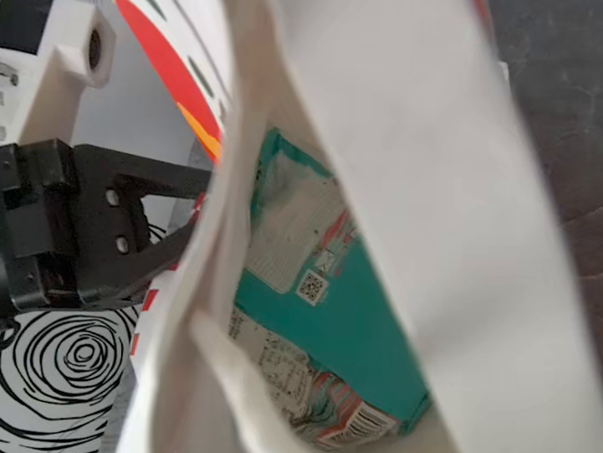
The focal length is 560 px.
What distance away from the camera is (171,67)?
0.17 m

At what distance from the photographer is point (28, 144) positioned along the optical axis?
0.829 feet

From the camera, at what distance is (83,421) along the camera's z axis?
0.61 metres

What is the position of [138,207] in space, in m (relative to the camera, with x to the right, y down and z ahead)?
(-0.077, -0.007, 0.280)

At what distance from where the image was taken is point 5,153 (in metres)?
0.25

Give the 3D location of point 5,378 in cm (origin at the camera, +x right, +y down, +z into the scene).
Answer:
(-29.2, 14.3, 56.6)

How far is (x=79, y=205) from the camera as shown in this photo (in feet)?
0.86

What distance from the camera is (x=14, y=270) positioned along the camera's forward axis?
248 millimetres

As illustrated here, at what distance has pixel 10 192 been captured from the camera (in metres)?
0.25

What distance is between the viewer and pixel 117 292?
0.26 meters

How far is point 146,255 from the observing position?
268 millimetres
